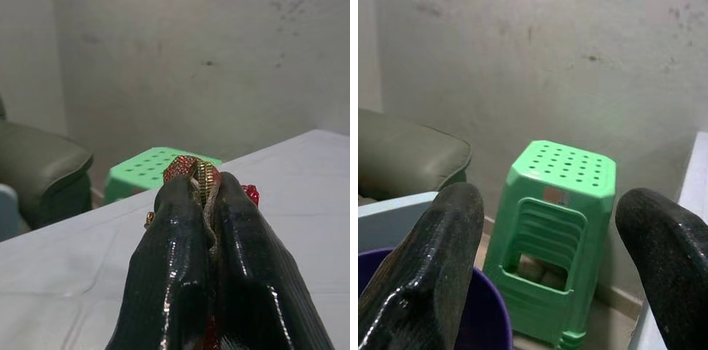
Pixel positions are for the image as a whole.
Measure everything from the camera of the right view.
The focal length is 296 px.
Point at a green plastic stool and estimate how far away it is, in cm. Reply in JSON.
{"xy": [561, 182], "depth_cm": 70.2}
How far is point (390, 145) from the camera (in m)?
0.803
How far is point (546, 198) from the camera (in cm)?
70.8
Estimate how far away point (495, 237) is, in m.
0.797
